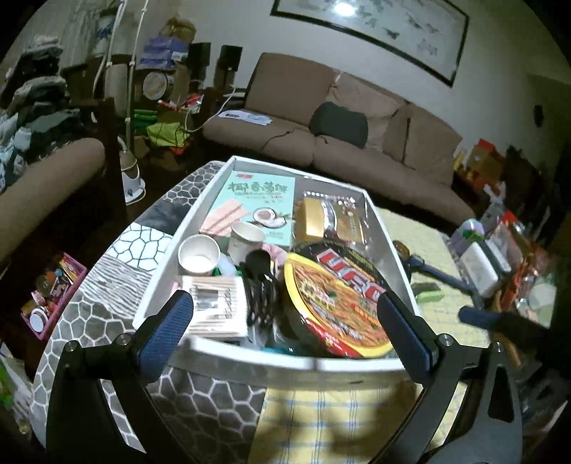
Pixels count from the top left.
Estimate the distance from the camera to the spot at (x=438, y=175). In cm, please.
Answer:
142 centimetres
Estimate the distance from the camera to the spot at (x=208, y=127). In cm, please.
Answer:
105 centimetres
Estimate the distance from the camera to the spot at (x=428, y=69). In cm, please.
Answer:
121 centimetres
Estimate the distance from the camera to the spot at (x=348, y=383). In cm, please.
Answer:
20 centimetres
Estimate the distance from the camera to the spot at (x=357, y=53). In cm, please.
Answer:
125 centimetres
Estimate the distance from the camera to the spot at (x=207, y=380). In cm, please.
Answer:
21 centimetres
